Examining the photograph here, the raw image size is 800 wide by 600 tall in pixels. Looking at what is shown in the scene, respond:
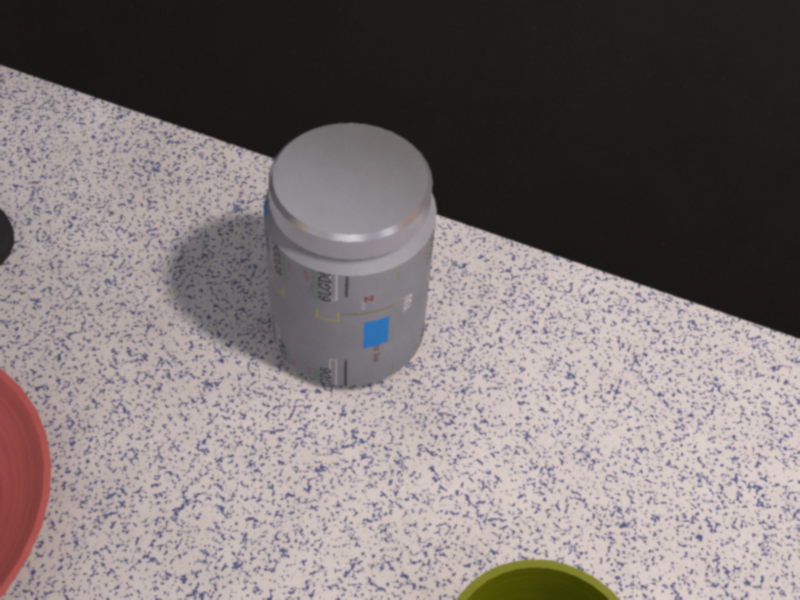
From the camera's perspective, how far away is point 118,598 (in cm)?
46.0

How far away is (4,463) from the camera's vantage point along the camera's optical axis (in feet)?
1.58

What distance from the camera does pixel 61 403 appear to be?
1.696 feet

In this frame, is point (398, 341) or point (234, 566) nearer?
point (234, 566)

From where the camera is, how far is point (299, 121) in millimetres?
1035

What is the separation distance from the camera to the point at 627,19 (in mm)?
813

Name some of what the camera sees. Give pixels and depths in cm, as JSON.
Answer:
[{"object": "jar", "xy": [349, 252], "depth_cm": 45.2}]

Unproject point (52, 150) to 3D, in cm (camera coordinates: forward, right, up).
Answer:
(61.8, -19.3, 8.3)

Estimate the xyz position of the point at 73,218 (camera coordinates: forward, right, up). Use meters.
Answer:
(0.588, -0.173, 0.043)

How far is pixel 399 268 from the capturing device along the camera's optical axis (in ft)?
1.53

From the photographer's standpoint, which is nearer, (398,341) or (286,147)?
(286,147)

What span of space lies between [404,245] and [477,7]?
447 mm

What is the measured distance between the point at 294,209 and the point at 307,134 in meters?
0.04

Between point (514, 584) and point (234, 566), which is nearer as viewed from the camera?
point (514, 584)

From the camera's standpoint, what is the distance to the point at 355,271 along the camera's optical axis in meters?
0.46

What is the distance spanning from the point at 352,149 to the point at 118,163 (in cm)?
19.3

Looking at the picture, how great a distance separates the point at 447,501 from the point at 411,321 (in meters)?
0.08

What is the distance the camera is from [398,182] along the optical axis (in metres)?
0.47
